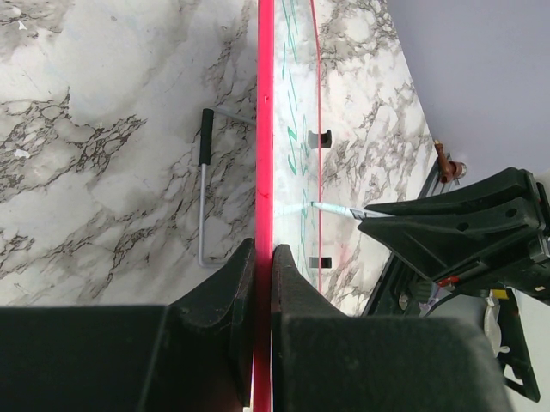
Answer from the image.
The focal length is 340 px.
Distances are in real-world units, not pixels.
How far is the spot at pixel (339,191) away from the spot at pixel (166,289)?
0.279 metres
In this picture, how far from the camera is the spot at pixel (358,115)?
0.522 metres
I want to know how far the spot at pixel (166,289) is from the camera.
0.283 metres
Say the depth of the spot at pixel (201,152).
0.315 metres
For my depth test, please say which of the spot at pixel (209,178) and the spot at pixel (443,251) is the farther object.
the spot at pixel (209,178)
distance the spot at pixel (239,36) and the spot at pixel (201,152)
0.141 metres
